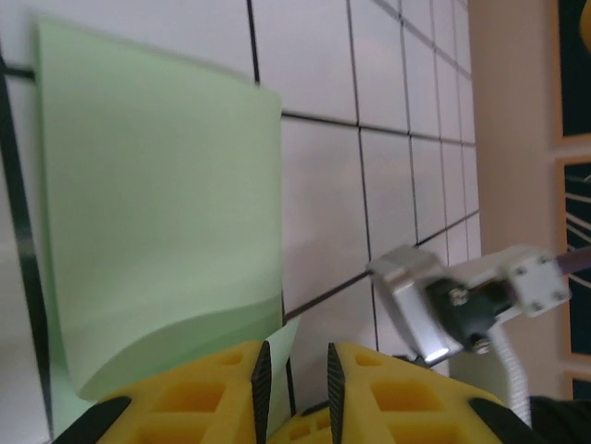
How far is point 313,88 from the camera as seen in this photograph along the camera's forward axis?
0.206 m

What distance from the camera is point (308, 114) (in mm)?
202

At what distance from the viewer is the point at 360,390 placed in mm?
66

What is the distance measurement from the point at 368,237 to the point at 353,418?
200 millimetres

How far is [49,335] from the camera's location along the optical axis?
9.9 cm

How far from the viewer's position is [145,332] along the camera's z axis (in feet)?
0.398

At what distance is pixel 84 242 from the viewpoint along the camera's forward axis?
0.107m

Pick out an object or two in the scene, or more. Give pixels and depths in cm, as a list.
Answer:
- paper [158, 204]: 12.7 cm

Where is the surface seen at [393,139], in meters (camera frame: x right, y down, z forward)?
(0.080, -0.067, 0.299)

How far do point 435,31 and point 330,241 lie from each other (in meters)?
0.323

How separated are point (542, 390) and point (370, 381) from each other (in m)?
0.739

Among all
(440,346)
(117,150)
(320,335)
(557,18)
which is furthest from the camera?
(557,18)

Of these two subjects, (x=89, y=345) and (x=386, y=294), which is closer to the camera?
(x=89, y=345)

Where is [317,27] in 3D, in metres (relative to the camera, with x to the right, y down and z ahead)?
(0.013, -0.113, 0.212)

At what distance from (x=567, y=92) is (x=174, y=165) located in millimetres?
622

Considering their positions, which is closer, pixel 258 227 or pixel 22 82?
pixel 22 82

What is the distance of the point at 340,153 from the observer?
9.02 inches

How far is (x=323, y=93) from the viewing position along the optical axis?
21.5 cm
